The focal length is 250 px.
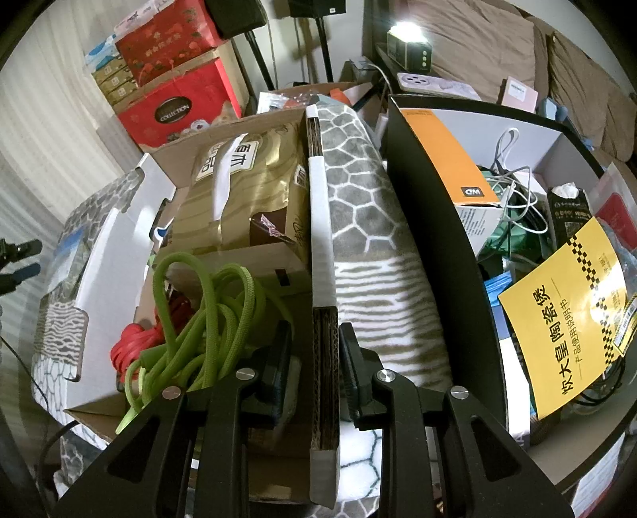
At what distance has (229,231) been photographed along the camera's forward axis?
11.6 centimetres

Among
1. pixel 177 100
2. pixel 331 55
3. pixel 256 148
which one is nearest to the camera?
pixel 256 148

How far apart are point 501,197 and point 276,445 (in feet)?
0.820

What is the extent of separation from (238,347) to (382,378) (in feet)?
0.192

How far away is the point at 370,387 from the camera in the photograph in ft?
0.243

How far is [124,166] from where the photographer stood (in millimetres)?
563

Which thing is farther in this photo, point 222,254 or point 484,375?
point 222,254

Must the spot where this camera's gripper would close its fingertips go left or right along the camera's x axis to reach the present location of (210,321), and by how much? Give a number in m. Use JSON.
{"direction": "left", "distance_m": 0.047}

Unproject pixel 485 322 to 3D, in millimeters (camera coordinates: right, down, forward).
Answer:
(77, 26, 88)

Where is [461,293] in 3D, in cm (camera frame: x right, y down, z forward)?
(7.9, 1.5, 11.3)

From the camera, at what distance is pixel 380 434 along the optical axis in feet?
0.365

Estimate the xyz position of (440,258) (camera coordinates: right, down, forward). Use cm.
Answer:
(7.9, -0.4, 13.8)

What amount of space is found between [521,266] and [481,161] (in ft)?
0.524

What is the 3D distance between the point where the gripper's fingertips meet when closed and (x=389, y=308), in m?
0.051

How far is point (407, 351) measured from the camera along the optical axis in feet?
0.434

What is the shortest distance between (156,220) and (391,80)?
51.8cm

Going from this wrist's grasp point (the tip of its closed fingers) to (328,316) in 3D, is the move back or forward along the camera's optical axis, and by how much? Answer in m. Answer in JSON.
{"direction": "back", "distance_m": 0.039}

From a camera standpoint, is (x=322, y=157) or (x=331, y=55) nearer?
(x=322, y=157)

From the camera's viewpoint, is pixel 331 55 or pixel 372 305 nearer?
pixel 372 305

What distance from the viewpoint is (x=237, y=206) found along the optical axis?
4.70 inches

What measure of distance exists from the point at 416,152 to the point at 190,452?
0.663 ft

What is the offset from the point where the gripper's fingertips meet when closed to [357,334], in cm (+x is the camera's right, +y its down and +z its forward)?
(2.6, 0.6, 1.5)

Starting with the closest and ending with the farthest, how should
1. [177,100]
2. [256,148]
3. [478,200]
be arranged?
[478,200] < [256,148] < [177,100]

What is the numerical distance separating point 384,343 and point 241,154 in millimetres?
145

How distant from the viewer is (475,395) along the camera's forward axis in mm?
91

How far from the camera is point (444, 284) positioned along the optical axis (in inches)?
5.32

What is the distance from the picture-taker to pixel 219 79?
1.476 feet
